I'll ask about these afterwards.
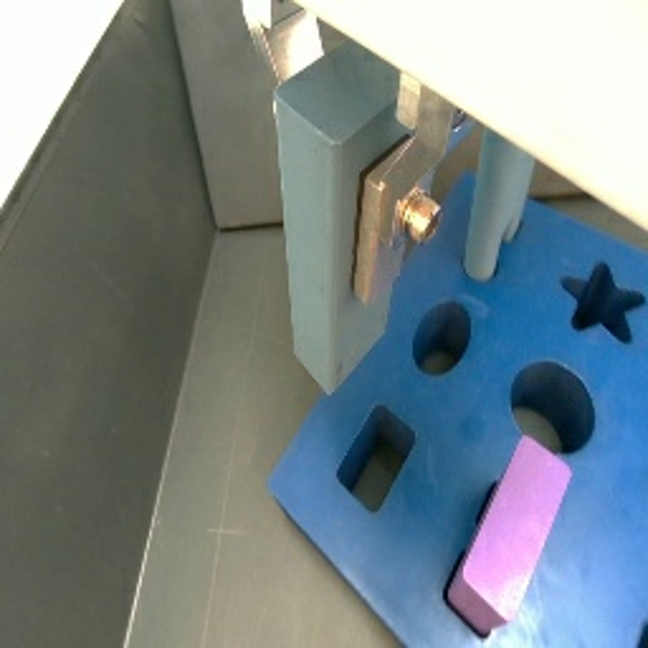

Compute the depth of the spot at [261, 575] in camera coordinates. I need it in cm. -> 25.6 cm
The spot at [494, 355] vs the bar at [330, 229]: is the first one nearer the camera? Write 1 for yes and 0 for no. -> 0
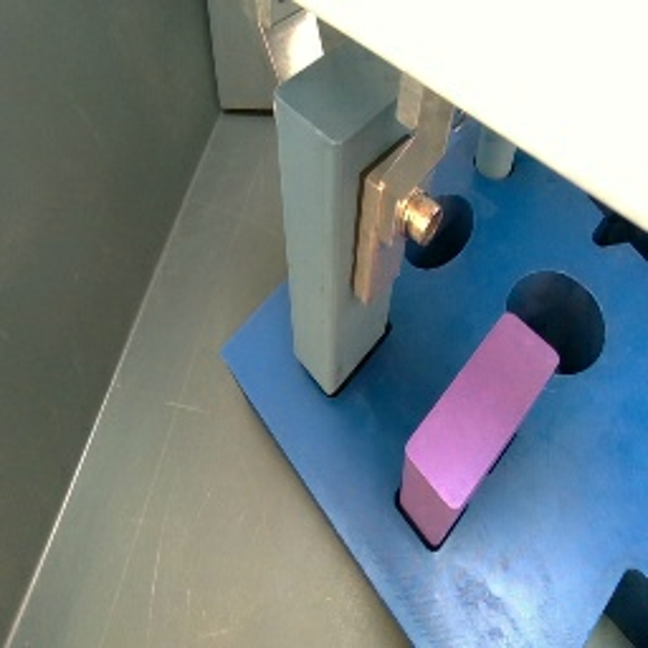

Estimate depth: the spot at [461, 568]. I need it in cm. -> 15.1 cm
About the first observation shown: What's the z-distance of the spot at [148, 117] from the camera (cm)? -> 32.9 cm
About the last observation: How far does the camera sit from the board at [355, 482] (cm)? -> 17.1 cm
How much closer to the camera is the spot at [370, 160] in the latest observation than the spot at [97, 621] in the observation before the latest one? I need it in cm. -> 12.3 cm
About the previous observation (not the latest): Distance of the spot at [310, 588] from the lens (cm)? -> 24.8 cm
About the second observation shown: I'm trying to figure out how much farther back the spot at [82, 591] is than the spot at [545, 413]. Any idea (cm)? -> 4.9 cm
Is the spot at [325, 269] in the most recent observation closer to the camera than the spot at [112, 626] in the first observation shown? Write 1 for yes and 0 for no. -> 1
